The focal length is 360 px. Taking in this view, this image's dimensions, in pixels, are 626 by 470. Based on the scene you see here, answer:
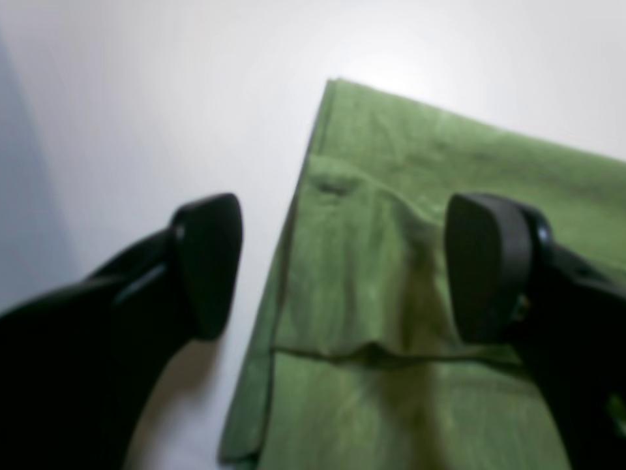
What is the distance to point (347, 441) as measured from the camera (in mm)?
140

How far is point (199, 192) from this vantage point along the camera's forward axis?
0.16 meters

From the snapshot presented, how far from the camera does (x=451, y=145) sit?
16.1 cm

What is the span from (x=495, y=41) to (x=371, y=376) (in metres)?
0.17

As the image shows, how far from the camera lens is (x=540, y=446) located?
13.7 cm

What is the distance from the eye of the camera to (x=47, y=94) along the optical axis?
0.545 feet

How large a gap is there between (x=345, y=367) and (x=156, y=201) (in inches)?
4.20

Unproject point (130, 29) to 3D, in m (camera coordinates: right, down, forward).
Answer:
(-0.083, -0.094, 0.171)

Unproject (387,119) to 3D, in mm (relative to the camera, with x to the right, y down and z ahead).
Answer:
(35, -54, 163)

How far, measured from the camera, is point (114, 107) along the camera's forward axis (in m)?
0.17

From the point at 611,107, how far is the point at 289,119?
0.533ft

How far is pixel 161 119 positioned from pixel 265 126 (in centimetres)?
4.6

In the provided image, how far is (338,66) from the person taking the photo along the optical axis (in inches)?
6.61

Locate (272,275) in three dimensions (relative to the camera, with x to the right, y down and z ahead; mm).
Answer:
(-17, 17, 153)

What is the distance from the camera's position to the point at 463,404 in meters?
0.14

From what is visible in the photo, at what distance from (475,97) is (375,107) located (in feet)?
0.17

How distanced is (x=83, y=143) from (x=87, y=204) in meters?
0.03

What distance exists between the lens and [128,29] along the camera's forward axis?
0.17 meters
